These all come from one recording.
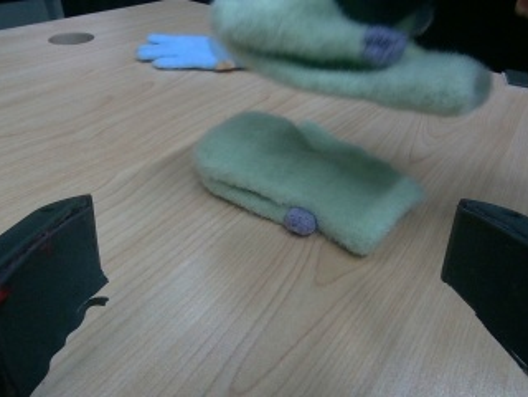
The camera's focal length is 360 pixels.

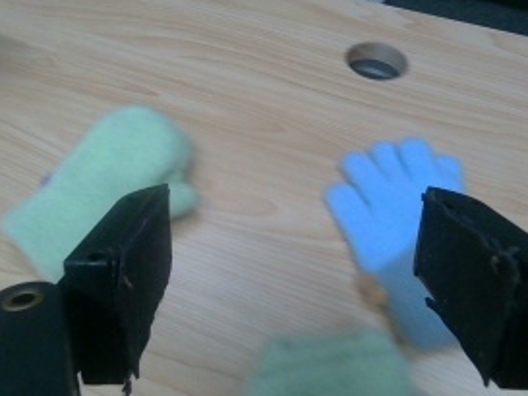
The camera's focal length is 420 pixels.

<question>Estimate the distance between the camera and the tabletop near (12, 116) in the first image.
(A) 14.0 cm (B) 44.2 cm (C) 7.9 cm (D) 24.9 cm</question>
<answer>D</answer>
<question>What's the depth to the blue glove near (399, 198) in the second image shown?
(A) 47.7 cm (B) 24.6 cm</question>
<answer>B</answer>
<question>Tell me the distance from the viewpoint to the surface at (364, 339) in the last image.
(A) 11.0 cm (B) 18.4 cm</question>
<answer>B</answer>
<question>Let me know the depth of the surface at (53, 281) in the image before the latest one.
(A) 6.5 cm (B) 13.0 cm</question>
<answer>A</answer>
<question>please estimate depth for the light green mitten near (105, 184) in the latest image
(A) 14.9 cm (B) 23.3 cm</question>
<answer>B</answer>
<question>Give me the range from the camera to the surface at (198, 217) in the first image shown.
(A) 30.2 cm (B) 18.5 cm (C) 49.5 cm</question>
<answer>B</answer>
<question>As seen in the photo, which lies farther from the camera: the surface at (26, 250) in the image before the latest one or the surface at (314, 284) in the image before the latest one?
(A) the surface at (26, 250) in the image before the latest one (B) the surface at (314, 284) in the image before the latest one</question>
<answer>B</answer>
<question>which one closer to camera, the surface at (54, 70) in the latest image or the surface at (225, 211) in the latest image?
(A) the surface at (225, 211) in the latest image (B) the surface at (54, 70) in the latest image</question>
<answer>A</answer>
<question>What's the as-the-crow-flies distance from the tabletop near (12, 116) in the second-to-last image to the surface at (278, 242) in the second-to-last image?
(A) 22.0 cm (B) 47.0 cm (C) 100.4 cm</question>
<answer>A</answer>
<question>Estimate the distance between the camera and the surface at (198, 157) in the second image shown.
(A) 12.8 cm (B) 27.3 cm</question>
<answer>B</answer>
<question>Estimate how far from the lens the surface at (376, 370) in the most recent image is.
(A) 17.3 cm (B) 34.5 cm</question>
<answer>A</answer>
